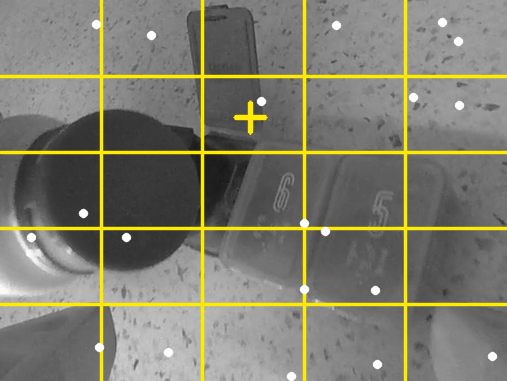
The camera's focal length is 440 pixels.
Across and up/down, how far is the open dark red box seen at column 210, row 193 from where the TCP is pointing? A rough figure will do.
Left: 0.02 meters; up: 0.00 meters.
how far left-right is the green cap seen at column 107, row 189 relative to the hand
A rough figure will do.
Left: 0.04 meters.
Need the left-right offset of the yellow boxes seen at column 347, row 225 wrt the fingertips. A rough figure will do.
Right: 0.02 meters.
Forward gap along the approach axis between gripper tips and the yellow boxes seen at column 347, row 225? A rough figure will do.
0.02 meters.
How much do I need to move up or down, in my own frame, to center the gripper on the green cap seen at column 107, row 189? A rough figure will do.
Up: 0.02 meters.
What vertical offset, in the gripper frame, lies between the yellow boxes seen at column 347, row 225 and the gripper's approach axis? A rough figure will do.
Up: 0.01 meters.
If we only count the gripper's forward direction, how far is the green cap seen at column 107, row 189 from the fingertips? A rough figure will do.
0.02 meters.
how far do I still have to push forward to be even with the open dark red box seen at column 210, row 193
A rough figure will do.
0.05 meters.
